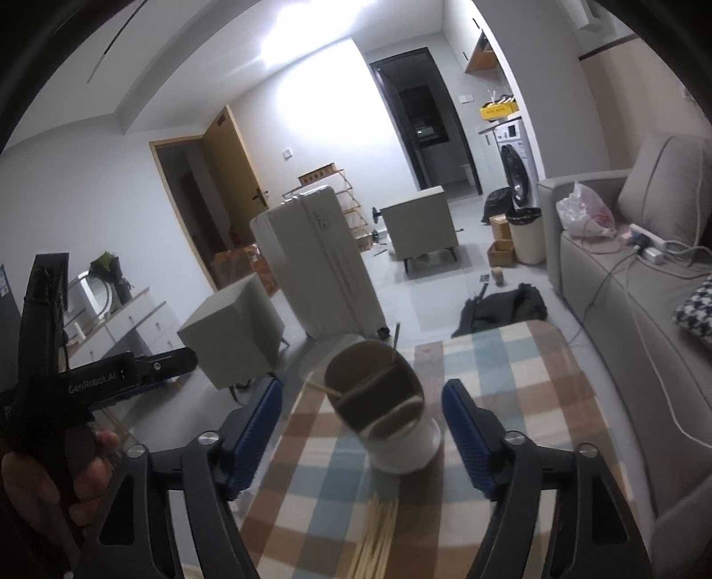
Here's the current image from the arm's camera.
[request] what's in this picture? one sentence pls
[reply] A gripper's view of a living room, with a round divided container and some thin wooden sticks on a checkered tablecloth.
[request] i need the depth for point (455, 393)
[m] Roughly is fine. Leave out the unit.
[reply] 0.1
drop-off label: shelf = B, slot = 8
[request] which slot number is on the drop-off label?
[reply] The slot number is 8.
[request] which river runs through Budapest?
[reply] The Danube
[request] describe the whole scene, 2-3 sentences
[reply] A table with a plaid cloth is in front, holding a divided cylindrical container and a bunch of thin wooden sticks between two gripper jaws. Behind it are a pale suitcase, small cabinets on legs and a dark item on the floor, with a grey sofa on the right. Further back there's an open wooden door, a dark doorway and a front-loading washing machine.
